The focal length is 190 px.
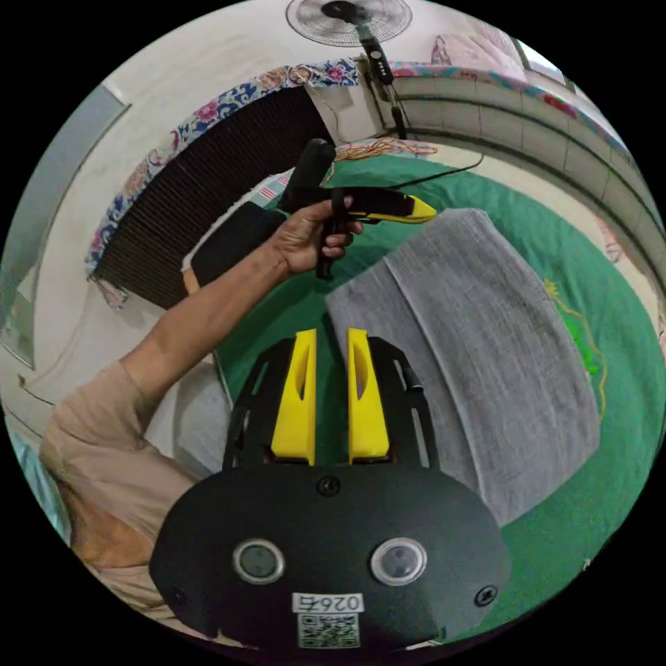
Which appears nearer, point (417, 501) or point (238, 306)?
point (417, 501)

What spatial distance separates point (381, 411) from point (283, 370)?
4.8cm

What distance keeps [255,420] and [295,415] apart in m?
0.02

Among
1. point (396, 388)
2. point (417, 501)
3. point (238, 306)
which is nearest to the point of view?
point (417, 501)

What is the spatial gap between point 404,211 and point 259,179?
0.88 metres

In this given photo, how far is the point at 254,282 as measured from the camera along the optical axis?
0.22m

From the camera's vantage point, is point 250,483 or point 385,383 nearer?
point 250,483

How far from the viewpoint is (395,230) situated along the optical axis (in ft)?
1.04

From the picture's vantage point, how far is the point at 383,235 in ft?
1.06

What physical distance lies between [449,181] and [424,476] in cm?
52.1

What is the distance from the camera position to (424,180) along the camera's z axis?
33.2cm

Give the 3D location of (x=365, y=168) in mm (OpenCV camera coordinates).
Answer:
(85, -490, 429)

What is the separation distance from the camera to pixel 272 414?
7.1cm

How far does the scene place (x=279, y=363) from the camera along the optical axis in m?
0.09

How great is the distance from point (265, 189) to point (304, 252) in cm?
67.2

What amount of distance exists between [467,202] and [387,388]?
424 millimetres

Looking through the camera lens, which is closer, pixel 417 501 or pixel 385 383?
pixel 417 501

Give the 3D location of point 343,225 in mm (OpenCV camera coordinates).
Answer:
(10, -144, 224)

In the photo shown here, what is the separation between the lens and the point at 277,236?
0.22 m

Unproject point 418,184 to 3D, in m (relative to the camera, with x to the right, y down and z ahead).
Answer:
(0.188, -0.350, 0.338)

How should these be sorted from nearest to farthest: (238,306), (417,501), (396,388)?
(417,501), (396,388), (238,306)

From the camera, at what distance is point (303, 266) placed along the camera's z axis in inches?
9.27

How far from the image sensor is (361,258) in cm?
32.0
